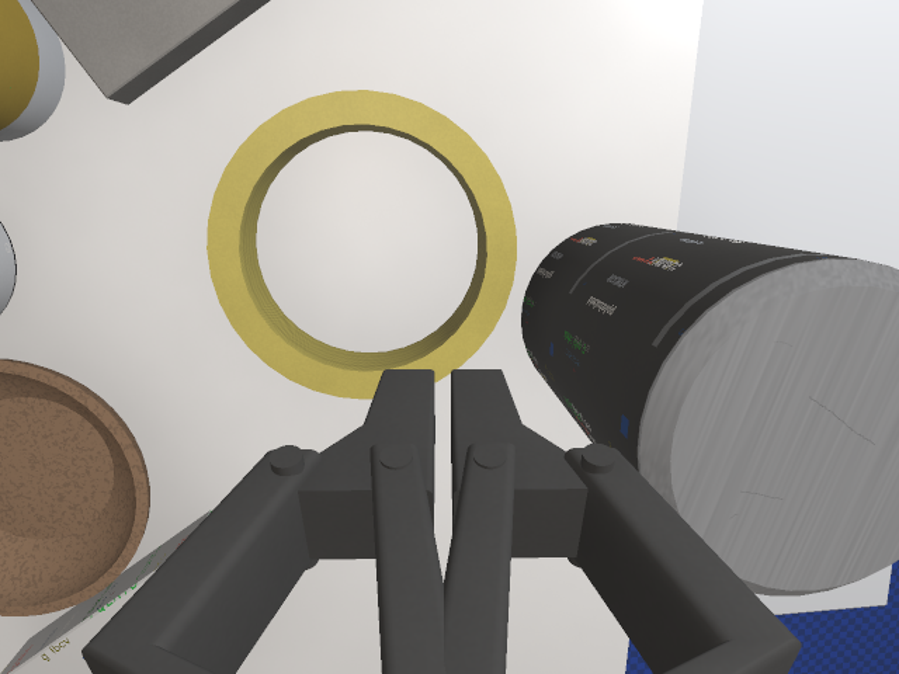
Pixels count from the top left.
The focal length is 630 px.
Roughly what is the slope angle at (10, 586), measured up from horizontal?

~58 degrees

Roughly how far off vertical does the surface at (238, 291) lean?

~89 degrees

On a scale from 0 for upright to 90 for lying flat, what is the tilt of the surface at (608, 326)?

~0 degrees

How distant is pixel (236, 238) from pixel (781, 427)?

~6.0in

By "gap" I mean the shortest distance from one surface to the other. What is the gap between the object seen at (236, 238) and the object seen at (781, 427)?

~0.4in

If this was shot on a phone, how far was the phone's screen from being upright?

~76 degrees

